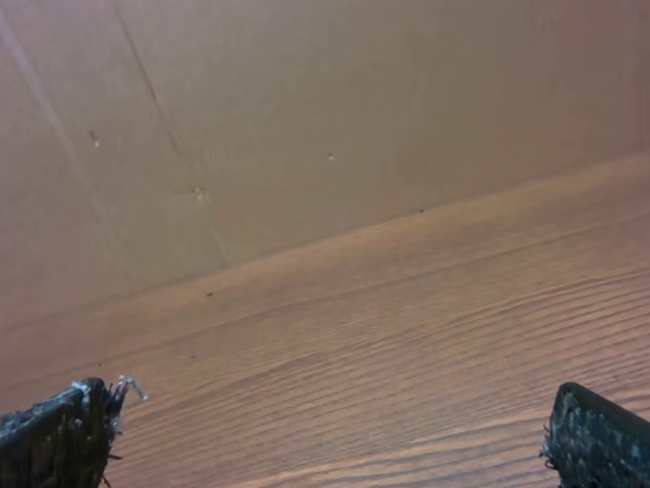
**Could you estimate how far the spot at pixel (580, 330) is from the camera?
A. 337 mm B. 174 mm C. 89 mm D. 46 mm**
A.

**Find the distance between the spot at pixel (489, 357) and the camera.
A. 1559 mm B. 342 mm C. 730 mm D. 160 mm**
B.

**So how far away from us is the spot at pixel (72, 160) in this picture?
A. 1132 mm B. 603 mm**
B.

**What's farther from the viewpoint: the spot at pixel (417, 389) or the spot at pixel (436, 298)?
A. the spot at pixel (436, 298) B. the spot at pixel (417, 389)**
A.

